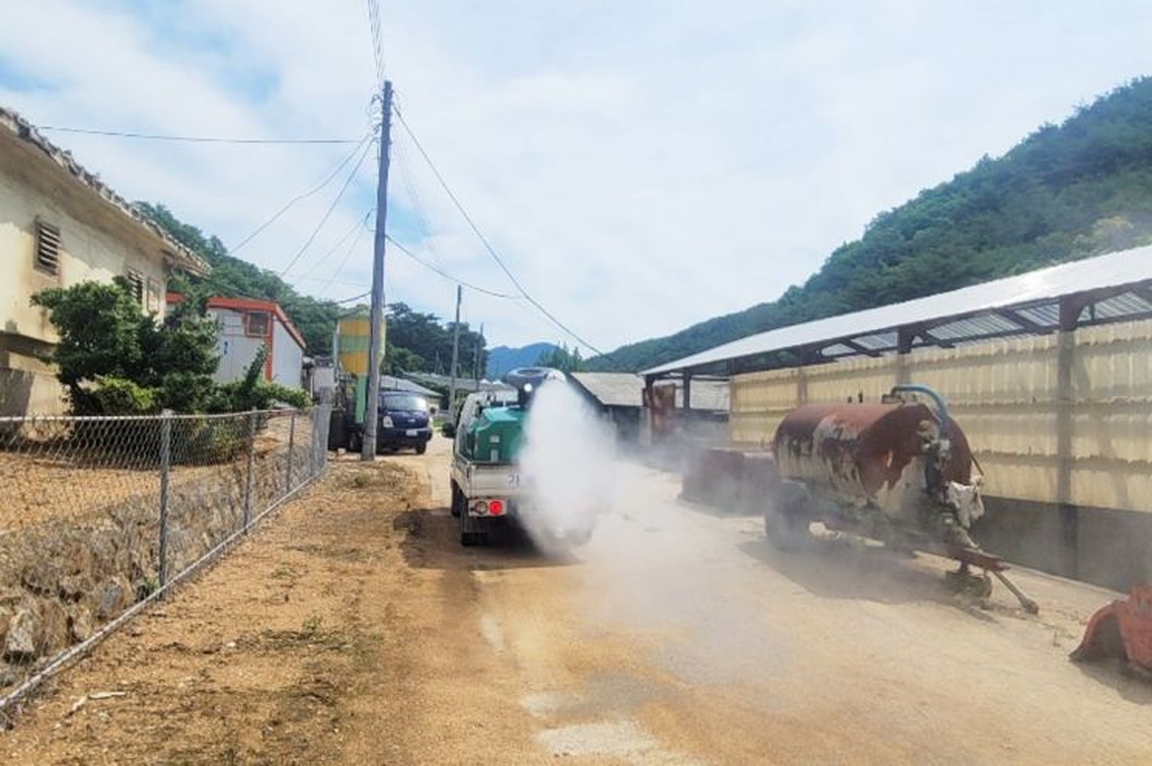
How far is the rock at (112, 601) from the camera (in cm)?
550.0
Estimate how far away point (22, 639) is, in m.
4.35
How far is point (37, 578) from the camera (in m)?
4.71
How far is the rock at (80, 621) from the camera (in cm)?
498.4
